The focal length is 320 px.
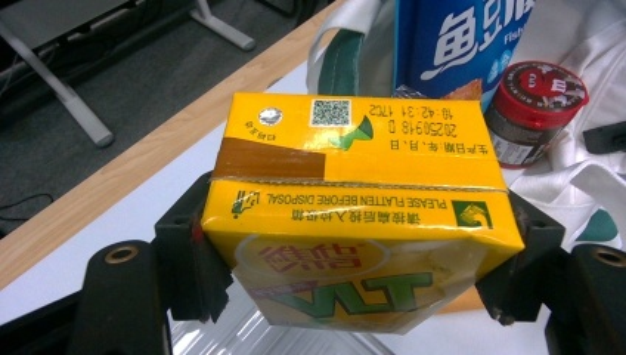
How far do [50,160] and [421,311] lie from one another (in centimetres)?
155.8

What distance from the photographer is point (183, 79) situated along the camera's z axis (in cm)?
143.8

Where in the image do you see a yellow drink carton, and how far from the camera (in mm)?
(355, 215), 70 mm

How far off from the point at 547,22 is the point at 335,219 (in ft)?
1.085

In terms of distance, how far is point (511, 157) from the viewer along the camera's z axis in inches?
11.15

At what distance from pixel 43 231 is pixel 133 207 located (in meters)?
0.112

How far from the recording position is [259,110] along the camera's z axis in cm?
8.5

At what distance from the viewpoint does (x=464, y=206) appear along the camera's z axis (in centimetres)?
7.0

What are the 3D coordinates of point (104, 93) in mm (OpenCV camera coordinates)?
(-945, -379, 1437)

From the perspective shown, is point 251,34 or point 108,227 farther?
point 251,34

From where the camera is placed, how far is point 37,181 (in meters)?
1.194

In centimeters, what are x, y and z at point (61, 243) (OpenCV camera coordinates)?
(-26.1, 6.7, 32.9)

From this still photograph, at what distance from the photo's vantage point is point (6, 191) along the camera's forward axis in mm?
1179

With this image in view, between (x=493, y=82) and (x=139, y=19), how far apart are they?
2022 millimetres

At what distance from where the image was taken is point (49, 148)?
4.204 ft

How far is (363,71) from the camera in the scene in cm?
18.7

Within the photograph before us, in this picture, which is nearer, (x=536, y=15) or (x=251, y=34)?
(x=536, y=15)

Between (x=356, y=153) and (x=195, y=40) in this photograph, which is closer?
(x=356, y=153)
